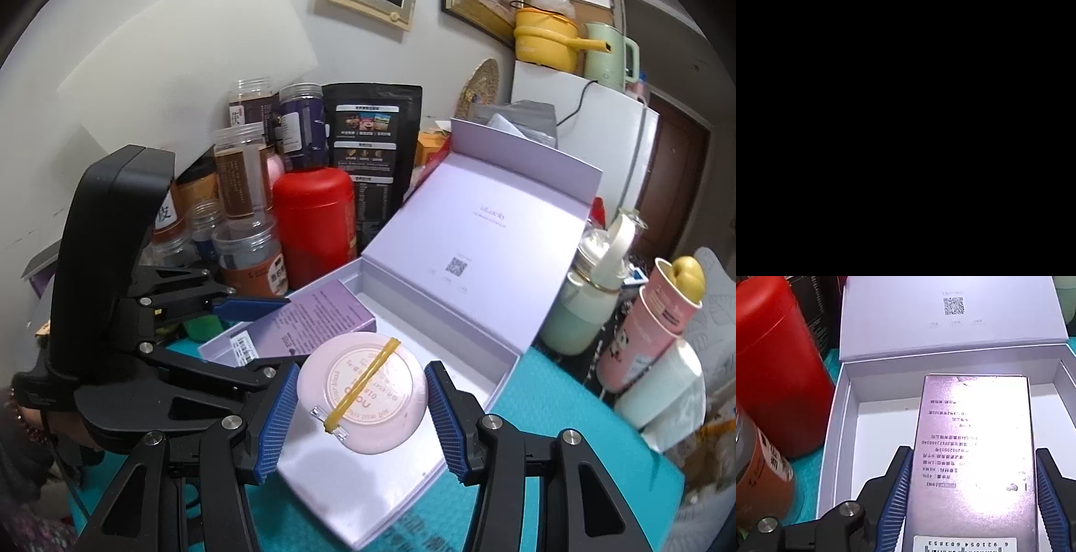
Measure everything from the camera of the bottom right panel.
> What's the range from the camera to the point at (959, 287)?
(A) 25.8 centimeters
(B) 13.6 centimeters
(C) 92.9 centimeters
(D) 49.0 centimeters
A
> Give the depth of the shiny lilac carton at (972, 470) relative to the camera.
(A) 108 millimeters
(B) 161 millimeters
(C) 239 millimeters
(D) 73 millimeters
A
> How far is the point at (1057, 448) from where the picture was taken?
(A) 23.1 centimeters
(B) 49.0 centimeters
A
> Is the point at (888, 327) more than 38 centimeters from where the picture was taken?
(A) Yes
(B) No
B
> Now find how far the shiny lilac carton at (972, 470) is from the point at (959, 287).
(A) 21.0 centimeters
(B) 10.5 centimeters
A
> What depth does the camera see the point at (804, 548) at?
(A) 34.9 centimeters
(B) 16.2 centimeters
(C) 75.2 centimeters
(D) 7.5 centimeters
D
